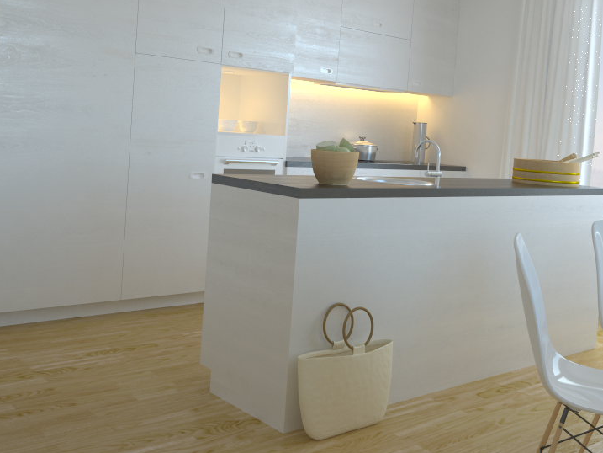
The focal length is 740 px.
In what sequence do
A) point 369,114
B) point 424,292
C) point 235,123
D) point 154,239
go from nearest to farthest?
point 424,292
point 154,239
point 235,123
point 369,114

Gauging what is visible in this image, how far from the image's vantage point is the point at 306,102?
5.91 m

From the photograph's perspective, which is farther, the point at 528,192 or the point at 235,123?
the point at 235,123

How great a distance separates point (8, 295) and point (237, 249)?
156 cm

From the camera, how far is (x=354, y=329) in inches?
123

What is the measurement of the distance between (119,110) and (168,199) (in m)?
0.63

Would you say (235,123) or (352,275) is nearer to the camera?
(352,275)

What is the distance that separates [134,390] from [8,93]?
1.69 m

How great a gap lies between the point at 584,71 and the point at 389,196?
122 inches

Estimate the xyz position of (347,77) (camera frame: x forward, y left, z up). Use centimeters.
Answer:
(563, -36, 114)

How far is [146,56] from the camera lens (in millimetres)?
4290

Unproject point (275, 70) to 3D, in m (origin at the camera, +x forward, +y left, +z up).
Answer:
(4.92, 0.17, 1.05)

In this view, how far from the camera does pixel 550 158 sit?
5677 mm

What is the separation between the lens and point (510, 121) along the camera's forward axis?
596 centimetres

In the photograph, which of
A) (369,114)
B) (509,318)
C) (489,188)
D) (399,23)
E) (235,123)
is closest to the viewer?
(489,188)

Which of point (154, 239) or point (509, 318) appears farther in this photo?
point (154, 239)

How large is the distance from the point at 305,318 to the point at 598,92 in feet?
12.2

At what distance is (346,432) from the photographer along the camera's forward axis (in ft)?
9.87

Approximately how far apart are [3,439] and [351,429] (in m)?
1.29

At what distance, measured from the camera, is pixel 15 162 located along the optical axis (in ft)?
12.8

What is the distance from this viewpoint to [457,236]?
3.50m

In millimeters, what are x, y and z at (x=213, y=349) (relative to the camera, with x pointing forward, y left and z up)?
(3304, 386, -534)

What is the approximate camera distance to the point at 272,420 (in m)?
3.00
